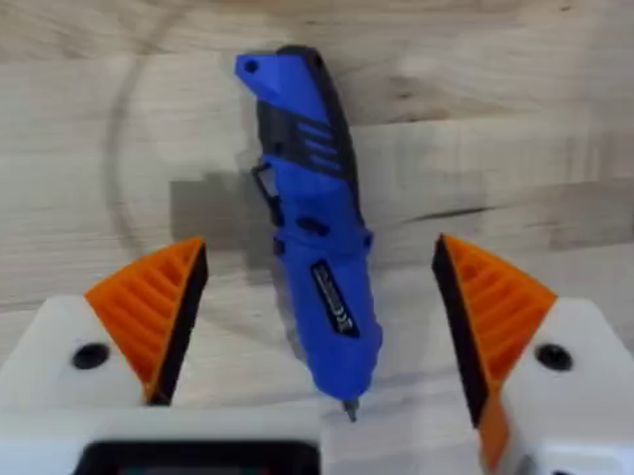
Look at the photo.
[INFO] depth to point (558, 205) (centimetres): 30.9
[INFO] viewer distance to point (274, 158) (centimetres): 24.3
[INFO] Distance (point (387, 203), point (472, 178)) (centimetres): 5.4
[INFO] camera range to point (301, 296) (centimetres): 26.1
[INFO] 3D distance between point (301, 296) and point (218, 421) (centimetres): 15.8
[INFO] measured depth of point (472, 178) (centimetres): 29.6
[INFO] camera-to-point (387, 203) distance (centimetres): 29.2
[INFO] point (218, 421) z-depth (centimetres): 10.5
